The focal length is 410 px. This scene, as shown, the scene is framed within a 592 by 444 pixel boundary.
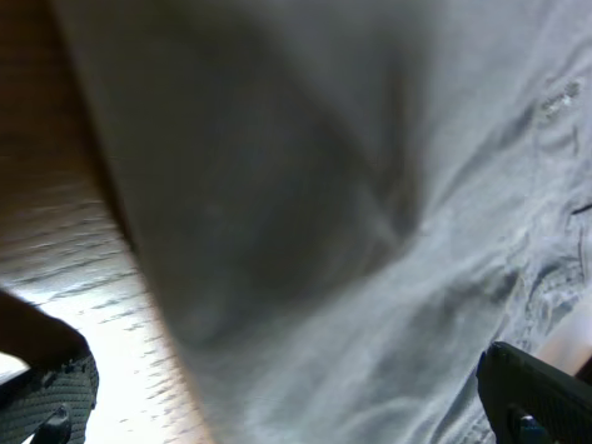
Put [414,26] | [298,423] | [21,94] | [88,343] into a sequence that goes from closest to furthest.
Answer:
[21,94] → [88,343] → [414,26] → [298,423]

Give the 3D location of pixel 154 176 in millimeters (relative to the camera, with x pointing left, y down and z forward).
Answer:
(32, -10, 92)

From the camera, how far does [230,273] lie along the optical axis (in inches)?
4.42

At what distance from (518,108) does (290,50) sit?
0.128 m

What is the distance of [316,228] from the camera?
128 mm

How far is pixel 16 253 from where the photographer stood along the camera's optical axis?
0.078 metres

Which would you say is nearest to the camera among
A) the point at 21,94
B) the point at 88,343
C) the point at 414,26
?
the point at 21,94

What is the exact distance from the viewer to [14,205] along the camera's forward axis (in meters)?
0.076

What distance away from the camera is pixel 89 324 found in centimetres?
9.1

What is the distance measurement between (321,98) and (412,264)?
84 millimetres

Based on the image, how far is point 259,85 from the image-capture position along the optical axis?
10.3 cm

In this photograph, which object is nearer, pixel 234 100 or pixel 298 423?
pixel 234 100

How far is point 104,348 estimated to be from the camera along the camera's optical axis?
0.314ft

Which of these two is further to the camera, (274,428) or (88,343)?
(274,428)

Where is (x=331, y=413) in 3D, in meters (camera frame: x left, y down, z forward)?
(-0.014, 0.077, 0.163)

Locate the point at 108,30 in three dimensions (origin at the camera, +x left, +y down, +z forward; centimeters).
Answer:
(3.7, -3.8, 7.8)

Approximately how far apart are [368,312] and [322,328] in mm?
25

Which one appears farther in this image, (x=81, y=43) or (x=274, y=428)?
(x=274, y=428)

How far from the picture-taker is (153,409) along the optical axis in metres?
0.109

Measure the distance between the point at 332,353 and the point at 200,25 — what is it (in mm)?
117

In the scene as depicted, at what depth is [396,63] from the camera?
0.127m

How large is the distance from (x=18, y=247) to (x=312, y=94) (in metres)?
0.080

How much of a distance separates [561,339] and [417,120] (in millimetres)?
328
